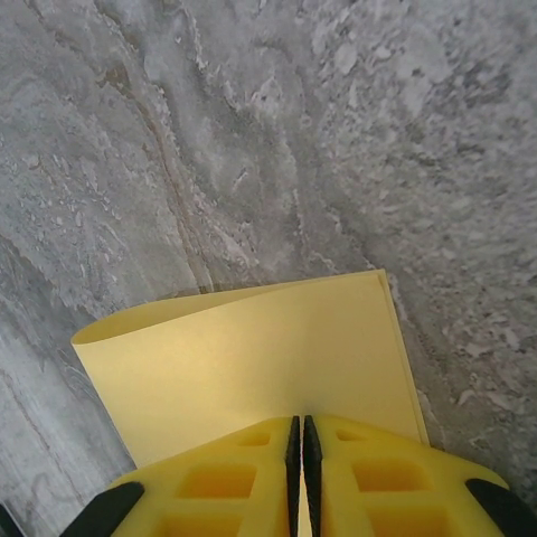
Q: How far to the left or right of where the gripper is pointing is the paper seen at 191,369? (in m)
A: Left 0.028 m
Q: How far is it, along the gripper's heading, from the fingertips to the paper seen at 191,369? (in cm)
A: 1.8 cm
